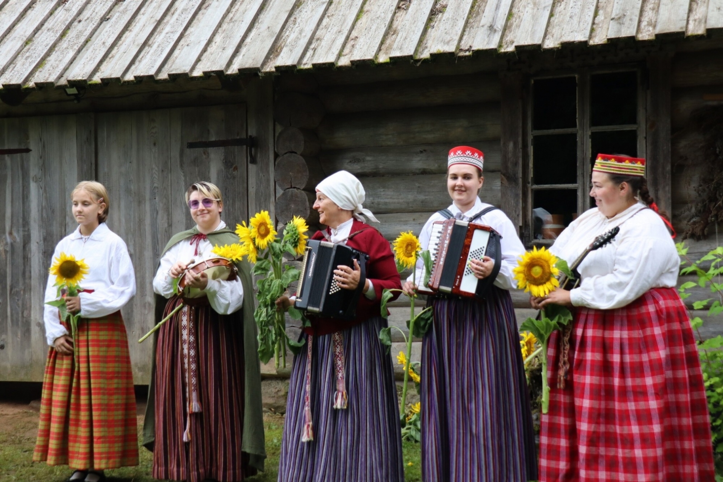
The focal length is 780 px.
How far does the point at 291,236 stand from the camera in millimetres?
3863

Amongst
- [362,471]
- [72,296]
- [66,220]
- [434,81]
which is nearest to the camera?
[362,471]

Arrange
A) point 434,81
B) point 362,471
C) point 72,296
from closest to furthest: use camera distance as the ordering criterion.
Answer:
point 362,471 < point 72,296 < point 434,81

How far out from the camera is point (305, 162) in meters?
5.47

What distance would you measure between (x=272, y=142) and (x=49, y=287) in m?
1.98

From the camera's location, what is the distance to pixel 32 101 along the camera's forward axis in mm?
6512

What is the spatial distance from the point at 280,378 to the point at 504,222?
9.53 ft

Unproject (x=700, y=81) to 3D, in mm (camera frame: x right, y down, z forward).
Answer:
(2052, -968, 4723)

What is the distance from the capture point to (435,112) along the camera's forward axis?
5430 millimetres

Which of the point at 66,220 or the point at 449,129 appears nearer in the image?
the point at 449,129

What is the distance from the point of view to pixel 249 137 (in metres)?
5.82

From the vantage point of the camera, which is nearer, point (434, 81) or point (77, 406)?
point (77, 406)

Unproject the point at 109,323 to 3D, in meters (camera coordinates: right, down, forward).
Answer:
(-1.43, 0.47, 4.43)

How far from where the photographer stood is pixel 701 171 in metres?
4.73

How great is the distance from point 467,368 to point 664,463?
0.89 m

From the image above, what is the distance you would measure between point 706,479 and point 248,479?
2.40 metres

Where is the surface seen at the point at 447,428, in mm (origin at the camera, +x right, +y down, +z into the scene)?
(389, 846, 3523)

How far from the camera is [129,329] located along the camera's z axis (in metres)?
6.34

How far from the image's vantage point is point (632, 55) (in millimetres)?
4832

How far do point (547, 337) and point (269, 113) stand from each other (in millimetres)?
3089

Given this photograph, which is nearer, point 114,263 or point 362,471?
point 362,471

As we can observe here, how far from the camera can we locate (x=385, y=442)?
3.61 metres

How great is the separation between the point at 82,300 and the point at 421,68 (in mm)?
2707
